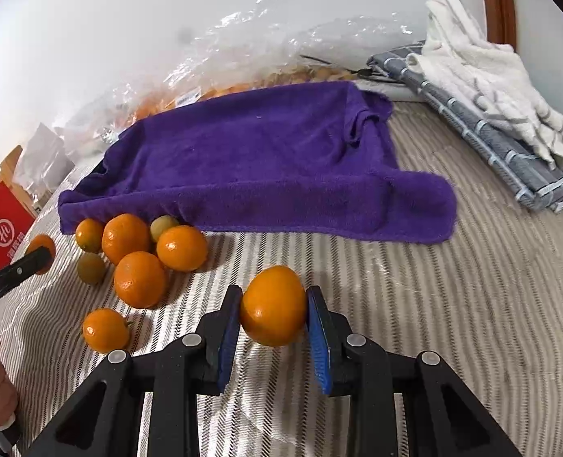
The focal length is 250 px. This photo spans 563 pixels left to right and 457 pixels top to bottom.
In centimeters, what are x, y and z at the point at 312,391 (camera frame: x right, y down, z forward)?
(1.6, 7.8, 10.0)

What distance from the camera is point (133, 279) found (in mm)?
134

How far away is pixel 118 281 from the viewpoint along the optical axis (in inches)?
5.34

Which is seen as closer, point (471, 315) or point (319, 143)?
point (471, 315)

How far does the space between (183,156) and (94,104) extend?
330 mm

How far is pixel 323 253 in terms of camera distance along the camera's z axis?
0.155 m

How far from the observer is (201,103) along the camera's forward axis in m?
0.312

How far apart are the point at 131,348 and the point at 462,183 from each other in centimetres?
28.1

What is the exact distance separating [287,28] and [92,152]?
17.37 inches

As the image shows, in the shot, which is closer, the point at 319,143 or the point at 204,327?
the point at 204,327

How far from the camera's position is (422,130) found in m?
0.233

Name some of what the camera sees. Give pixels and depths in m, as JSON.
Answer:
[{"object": "purple towel", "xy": [261, 156], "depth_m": 0.233}, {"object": "smaller orange", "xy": [274, 305], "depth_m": 0.101}]

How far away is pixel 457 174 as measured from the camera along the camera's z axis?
0.586ft

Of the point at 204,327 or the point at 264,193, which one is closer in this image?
the point at 204,327

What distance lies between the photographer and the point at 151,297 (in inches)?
5.48

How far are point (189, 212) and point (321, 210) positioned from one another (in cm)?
9.4

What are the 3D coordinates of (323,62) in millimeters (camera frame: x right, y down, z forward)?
(70, -268, 336)

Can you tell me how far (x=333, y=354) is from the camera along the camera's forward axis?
0.071 meters
